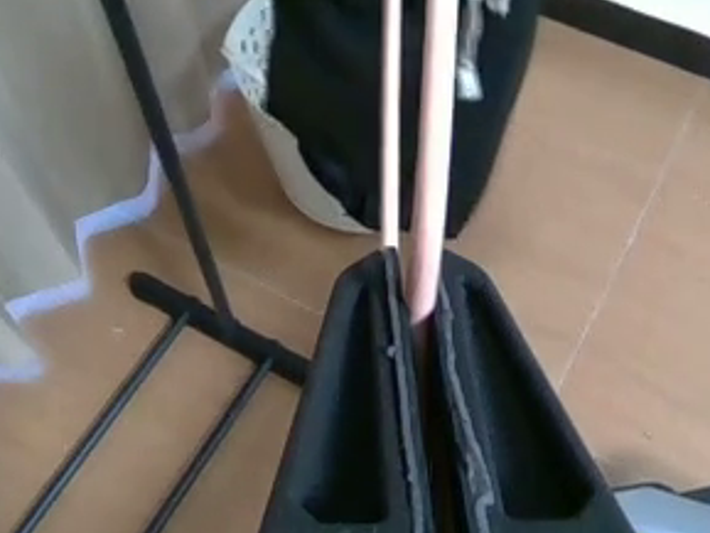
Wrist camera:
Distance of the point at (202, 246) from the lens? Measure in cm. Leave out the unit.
105.5

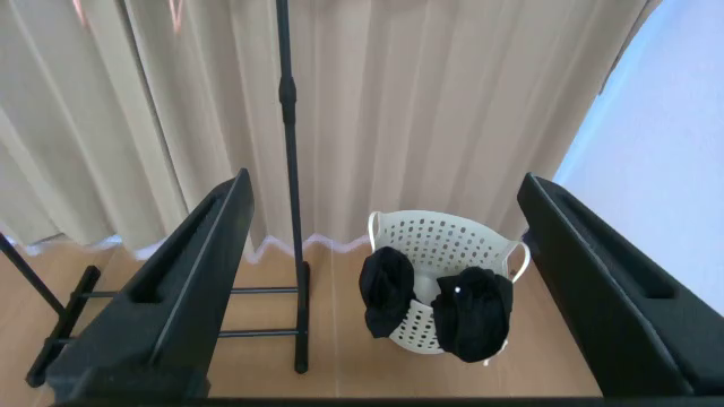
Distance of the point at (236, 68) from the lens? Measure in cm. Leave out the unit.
97.6

